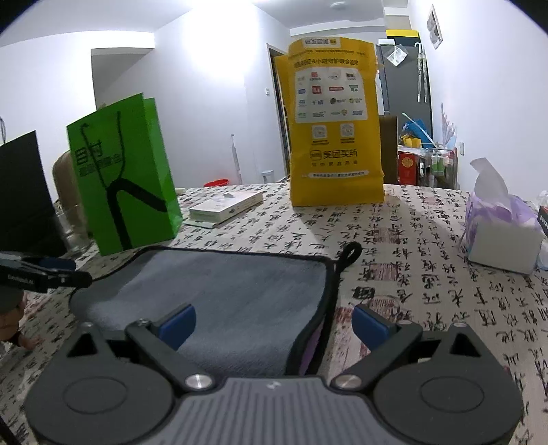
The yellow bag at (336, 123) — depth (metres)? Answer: Somewhere near 0.369 m.
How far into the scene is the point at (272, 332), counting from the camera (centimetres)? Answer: Looks like 17.9 cm.
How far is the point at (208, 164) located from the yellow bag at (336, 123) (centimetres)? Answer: ~290.0 cm
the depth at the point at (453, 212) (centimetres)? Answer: 37.3 cm from the camera.
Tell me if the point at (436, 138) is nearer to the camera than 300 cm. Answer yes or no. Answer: yes
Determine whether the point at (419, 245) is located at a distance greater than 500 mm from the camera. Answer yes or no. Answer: no
